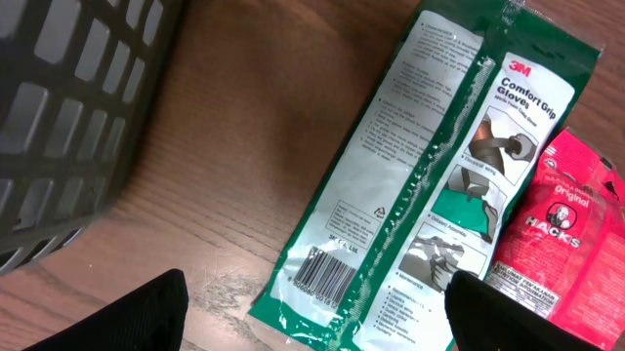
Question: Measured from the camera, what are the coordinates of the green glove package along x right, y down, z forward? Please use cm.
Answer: (12.5, -7.4, 22.9)

